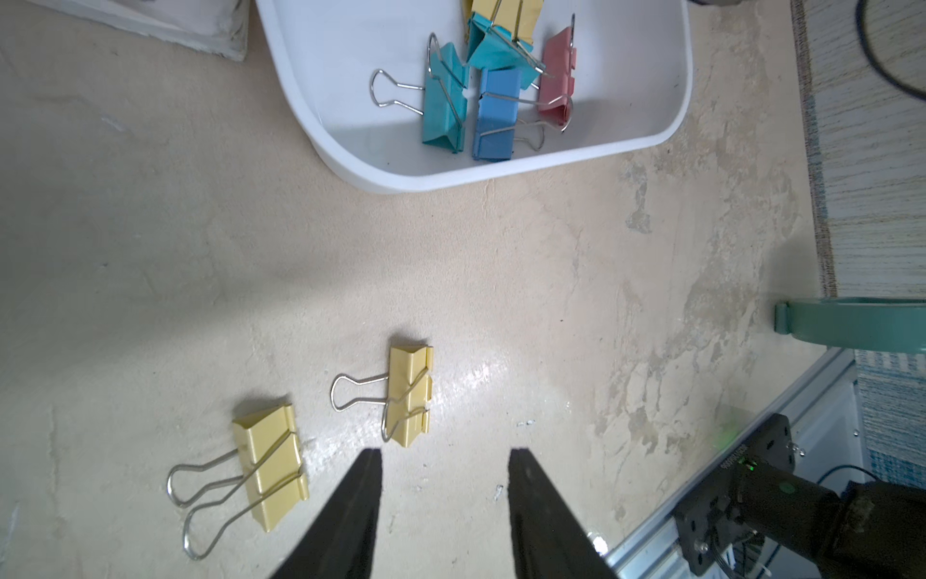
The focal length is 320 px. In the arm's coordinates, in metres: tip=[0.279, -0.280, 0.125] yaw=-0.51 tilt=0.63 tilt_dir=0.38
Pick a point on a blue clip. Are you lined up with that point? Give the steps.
Blue clip: at (448, 73)
Spot straight below the gripper: (371, 374)
Offset right in the picture ≈ 0.041 m
Offset up in the picture ≈ 0.166 m
Picture right, in the arm's axes = (cos(yaw), sin(yaw)) = (cos(-0.51), sin(-0.51)) = (0.873, -0.488)
Picture up, in the arm's axes = (-sin(yaw), cos(yaw)) = (0.488, 0.873)
Move = offset right × picture right + offset up × picture up = 0.041 × (0.873, -0.488) + 0.166 × (0.488, 0.873) = (0.117, 0.125) m
Target = tip + move = (0.279, -0.280) + (0.117, 0.125) = (0.396, -0.155) m
Distance to move = √(0.117² + 0.125²) = 0.171 m
Lined up (within 0.02 m)? 0.171 ≥ 0.02, so no
